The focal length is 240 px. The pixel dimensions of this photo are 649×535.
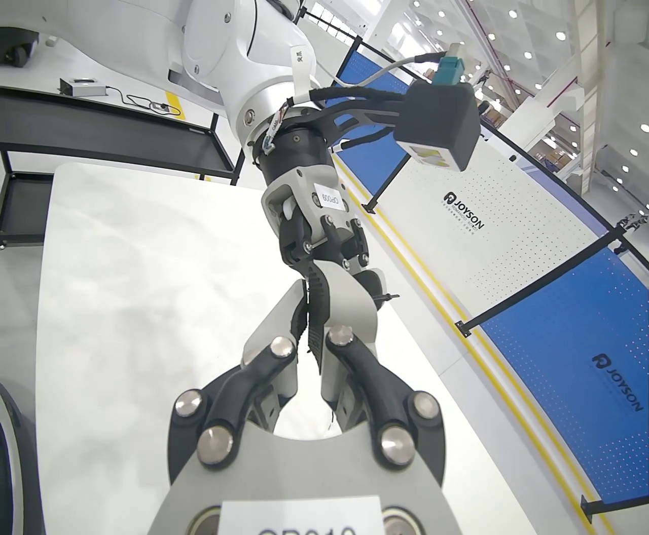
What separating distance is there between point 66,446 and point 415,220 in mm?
1916

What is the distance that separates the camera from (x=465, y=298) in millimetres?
1670

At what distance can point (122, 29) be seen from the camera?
160mm

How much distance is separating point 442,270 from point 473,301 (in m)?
0.285

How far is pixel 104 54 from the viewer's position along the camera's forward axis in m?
0.172

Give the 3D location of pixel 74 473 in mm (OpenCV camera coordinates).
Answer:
(-207, 178, 187)

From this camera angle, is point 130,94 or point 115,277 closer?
point 115,277

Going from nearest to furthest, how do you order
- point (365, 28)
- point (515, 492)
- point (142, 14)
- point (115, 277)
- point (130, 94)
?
point (142, 14) < point (115, 277) < point (515, 492) < point (130, 94) < point (365, 28)

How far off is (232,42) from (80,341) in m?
0.313

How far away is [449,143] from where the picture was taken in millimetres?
121

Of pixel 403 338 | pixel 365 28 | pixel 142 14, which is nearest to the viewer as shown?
pixel 142 14

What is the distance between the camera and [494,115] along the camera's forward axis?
479.8 centimetres

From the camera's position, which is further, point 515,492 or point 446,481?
point 515,492

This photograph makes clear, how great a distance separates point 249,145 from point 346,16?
6.017 metres

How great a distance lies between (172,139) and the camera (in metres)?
0.798

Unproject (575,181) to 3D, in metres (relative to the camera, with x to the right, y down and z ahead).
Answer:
(5.612, -1.807, 4.952)

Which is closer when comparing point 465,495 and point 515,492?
point 465,495

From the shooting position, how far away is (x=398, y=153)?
5.971ft

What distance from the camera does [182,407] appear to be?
65 millimetres

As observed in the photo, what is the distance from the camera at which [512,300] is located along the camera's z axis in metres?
1.481

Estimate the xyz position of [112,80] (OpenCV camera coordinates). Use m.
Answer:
(-1.244, -1.110, 1.373)

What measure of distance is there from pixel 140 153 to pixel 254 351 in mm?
860

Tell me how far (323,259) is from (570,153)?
7.569 m
